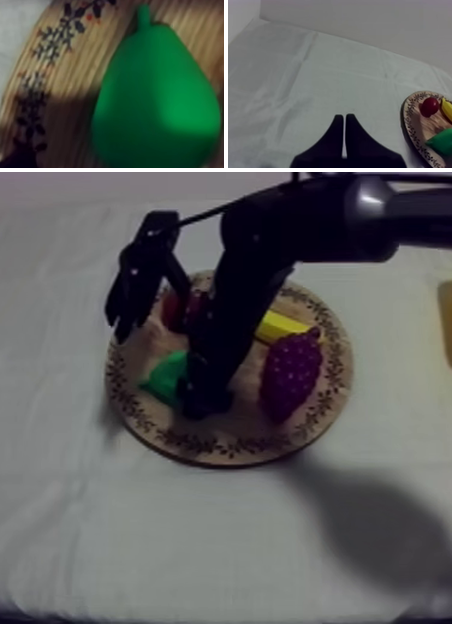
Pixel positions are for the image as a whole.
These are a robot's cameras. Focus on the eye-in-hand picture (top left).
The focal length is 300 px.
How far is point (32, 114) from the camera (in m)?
0.161
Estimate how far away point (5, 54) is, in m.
0.166
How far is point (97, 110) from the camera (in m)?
0.130
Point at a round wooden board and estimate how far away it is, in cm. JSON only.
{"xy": [222, 17], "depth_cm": 16.9}
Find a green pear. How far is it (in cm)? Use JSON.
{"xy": [155, 110], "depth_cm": 11.8}
